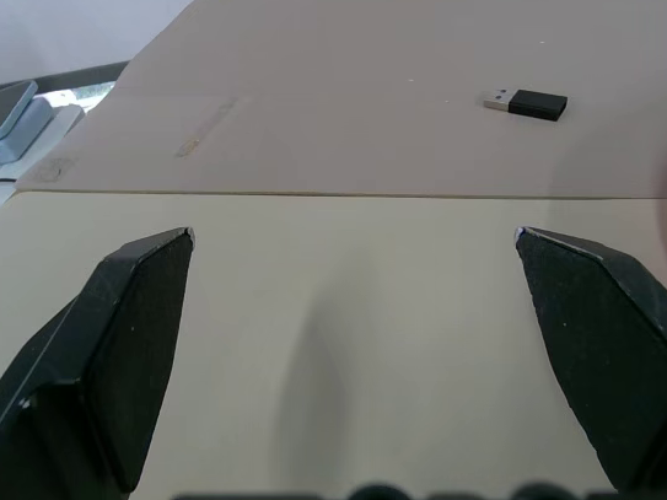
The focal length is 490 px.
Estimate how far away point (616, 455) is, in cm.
7.1
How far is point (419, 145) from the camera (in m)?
0.230
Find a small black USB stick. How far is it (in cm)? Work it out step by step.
Location: (526, 102)
Edges: (483, 96), (564, 109)
Span in the image = √((564 − 483)² + (109 − 96)²) = 82 px
Physical span ≈ 3.9 cm
Depth = focal length × physical span / span in the image = 490 × 3.9 / 82 = 23.3 cm
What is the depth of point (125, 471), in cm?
6.7
